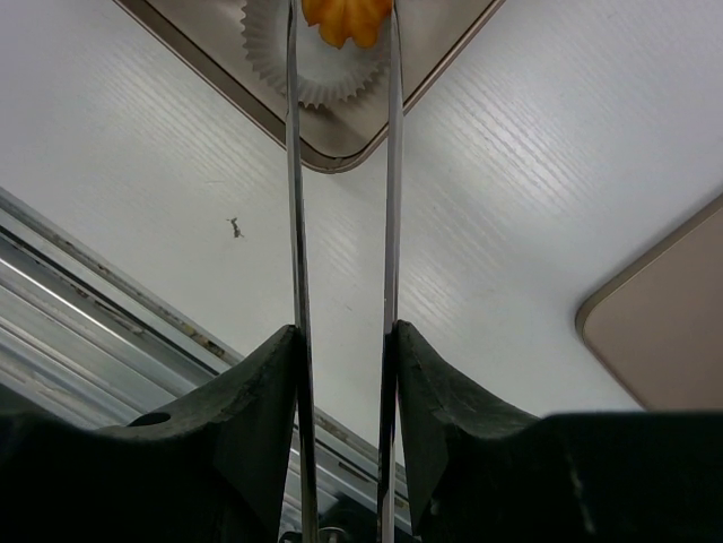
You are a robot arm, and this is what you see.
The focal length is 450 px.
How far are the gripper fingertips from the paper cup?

5.6 in

